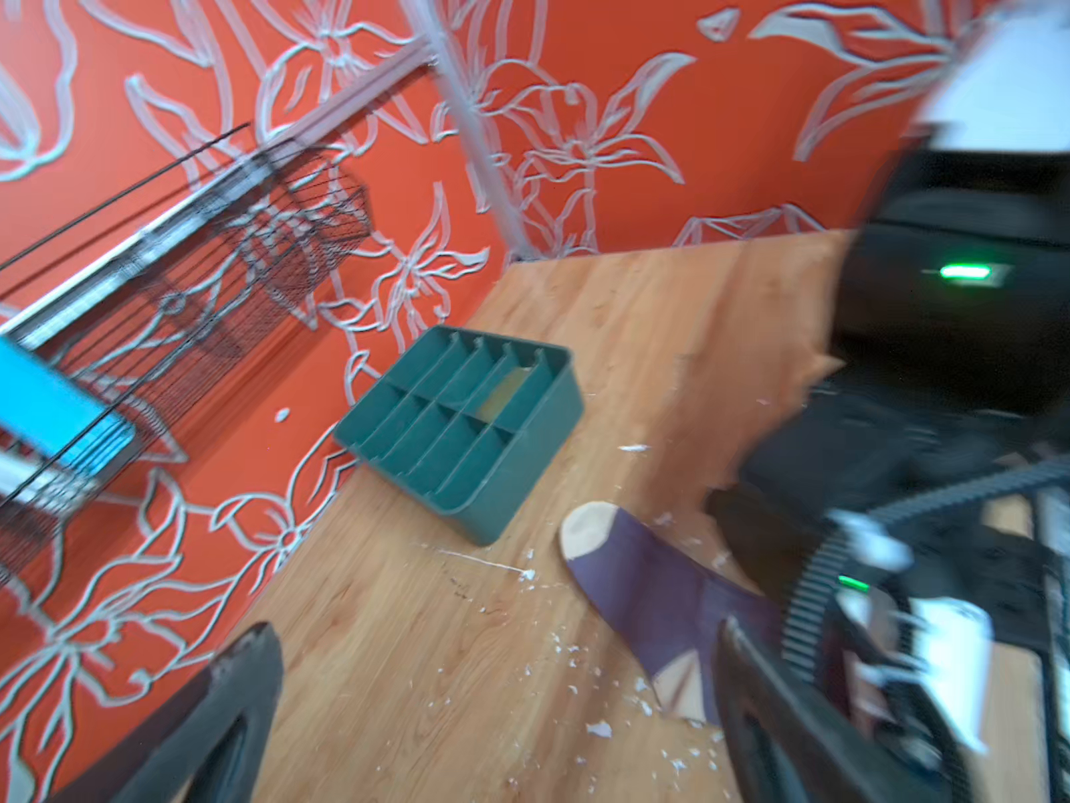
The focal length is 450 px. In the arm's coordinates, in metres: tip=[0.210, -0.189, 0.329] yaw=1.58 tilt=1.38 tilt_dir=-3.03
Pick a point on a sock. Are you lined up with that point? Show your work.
Sock: at (659, 597)
Going straight down, the gripper lands: below the picture
Gap right in the picture ≈ 0.011 m
Gap up in the picture ≈ 0.153 m
Picture right, in the arm's axes = (cos(yaw), sin(yaw)) = (cos(1.58), sin(1.58)) = (-0.009, 1.000)
Picture up, in the arm's axes = (-sin(yaw), cos(yaw)) = (-1.000, -0.009)
Move = gap right × picture right + gap up × picture up = 0.011 × (-0.009, 1.000) + 0.153 × (-1.000, -0.009) = (-0.153, 0.010) m
Target = tip + move = (0.210, -0.189) + (-0.153, 0.010) = (0.057, -0.179) m
Distance to move = √((-0.153)² + 0.010²) = 0.153 m
Lined up (within 0.02 m)? 0.153 ≥ 0.02, so no
